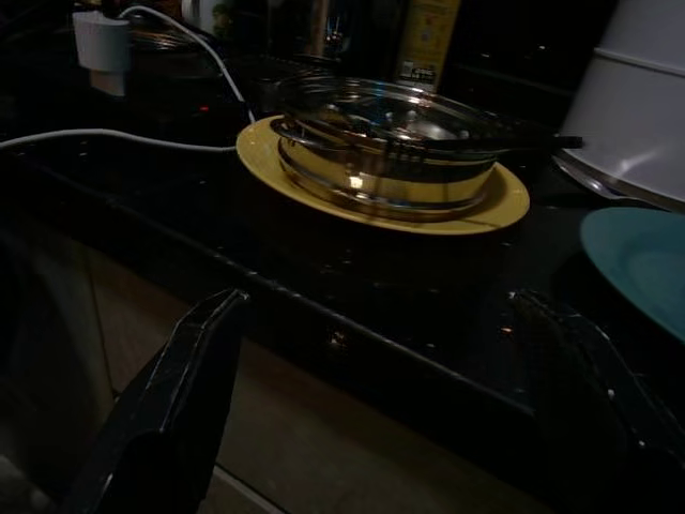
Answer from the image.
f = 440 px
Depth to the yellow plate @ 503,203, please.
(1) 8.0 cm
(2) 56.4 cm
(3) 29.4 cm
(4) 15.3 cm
(3) 29.4 cm
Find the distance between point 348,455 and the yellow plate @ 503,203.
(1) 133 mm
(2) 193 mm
(2) 193 mm
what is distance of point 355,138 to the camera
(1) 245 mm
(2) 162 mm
(1) 245 mm
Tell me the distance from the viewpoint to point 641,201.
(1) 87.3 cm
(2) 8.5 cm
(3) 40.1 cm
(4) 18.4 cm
(3) 40.1 cm
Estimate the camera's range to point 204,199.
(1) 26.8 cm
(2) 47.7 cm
(1) 26.8 cm
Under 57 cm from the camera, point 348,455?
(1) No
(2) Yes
(2) Yes
